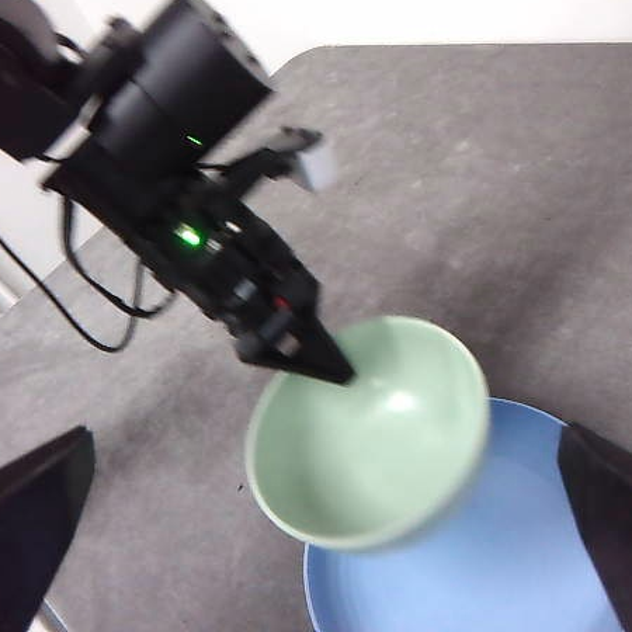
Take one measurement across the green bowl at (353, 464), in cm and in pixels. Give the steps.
Physical size ≈ 13.9 cm
Edges: (262, 509), (477, 363)
Size in the image = √((477 - 262)² + (509 - 363)²) = 260 px
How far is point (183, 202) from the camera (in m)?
0.311
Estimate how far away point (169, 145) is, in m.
0.295
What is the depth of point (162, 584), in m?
0.458
